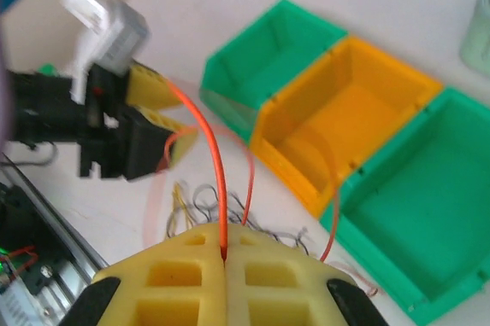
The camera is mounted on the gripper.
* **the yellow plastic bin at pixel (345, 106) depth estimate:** 43 cm
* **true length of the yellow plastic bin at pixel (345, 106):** 18 cm
